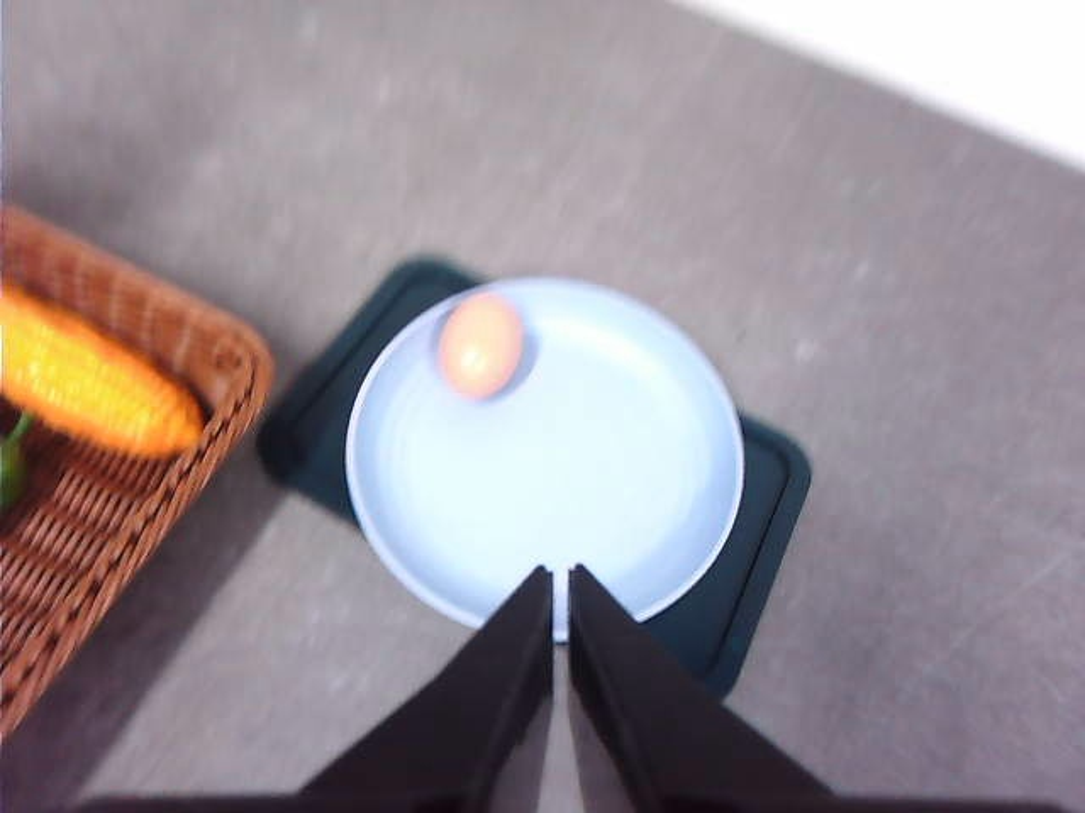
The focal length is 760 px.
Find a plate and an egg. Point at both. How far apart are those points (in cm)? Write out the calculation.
Plate: at (577, 508), depth ~ 39.6 cm
Egg: at (478, 342), depth ~ 39.5 cm
Offset across the image ~ 10.0 cm
Depth offset = 39.6 - 39.5 = 0.1 cm
Straight-line distance = sqrt(offset across the image**2 + depth offset**2) = sqrt(10.0**2 + 0.1**2) = 10.0 cm
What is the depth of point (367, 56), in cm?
56.0
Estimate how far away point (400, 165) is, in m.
0.512
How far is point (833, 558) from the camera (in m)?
0.410
